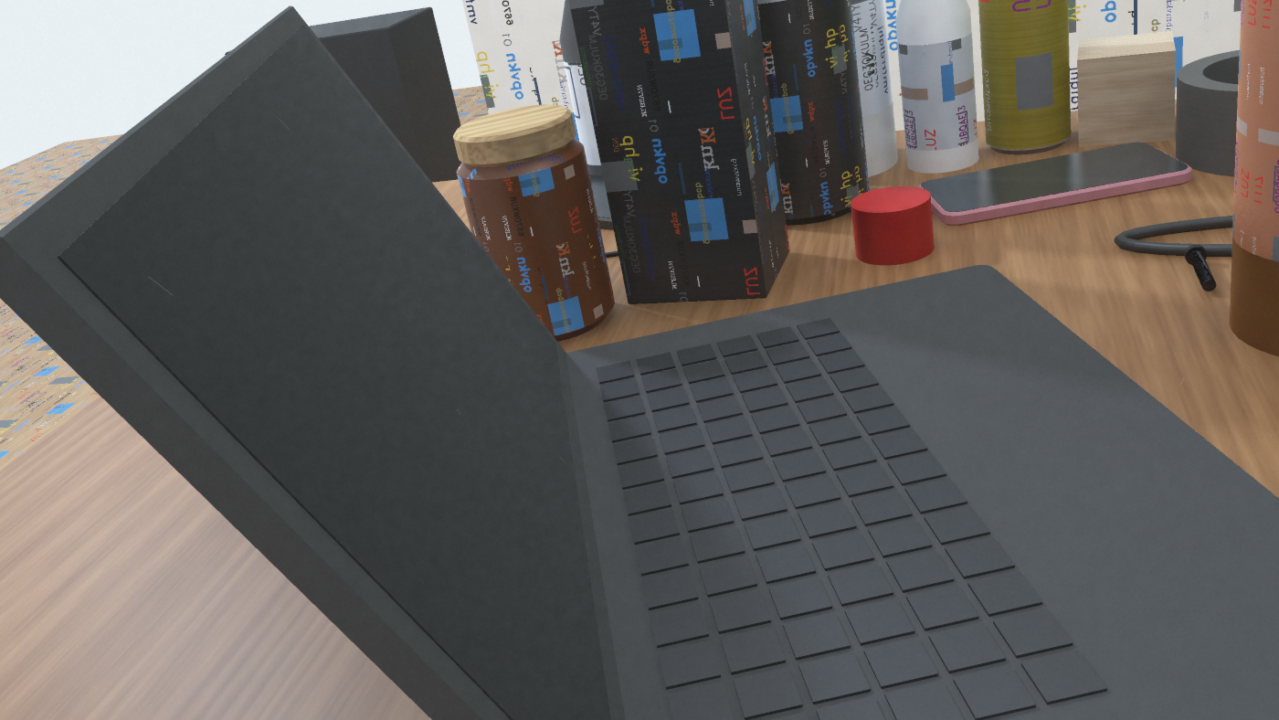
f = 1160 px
Seen from the camera, of the phone at <1053, 183> and the bolt at <1200, 266> the further one is the phone.
Measured in 3D, the distance from the cube at <1126, 89> to the laptop at <639, 471> is 18in.
As the crow flies, the bolt at <1200, 266> to the point at <228, 216> is 17in.
In this image, the depth of the cube at <1126, 89> is roughly 28in.
The straight-line distance between the point at <498, 186> and the phone at <1053, 183> is 13in.
The camera is separated from the laptop at <639, 471> by 17in.
